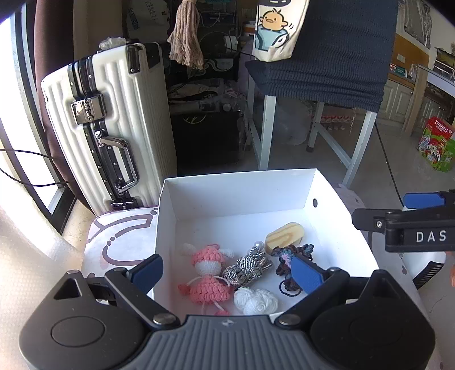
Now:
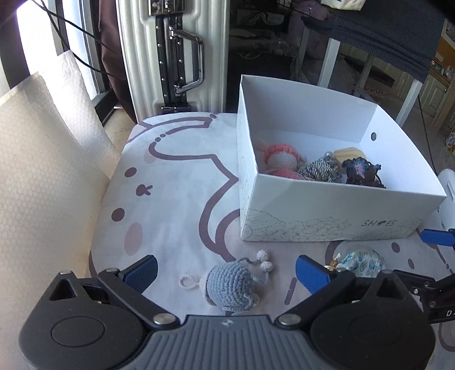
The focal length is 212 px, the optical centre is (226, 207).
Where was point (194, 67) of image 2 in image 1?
[127, 170]
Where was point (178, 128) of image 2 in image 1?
[124, 230]
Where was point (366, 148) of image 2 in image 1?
[309, 215]
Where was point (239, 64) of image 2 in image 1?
[186, 130]
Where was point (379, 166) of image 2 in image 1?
[311, 246]
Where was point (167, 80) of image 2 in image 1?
[109, 181]
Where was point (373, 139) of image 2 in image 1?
[315, 206]
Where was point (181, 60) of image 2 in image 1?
[115, 163]
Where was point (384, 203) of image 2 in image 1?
hidden
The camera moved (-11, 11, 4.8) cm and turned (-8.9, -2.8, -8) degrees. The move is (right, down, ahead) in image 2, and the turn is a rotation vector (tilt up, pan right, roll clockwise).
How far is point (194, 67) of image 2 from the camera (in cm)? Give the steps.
Match in image 1: (127, 170)
Lens distortion: too large to triangulate
Estimated depth ≈ 36.1 cm
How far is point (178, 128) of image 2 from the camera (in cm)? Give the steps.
Match in image 1: (124, 230)
Lens distortion: too large to triangulate
Estimated depth ≈ 39.9 cm
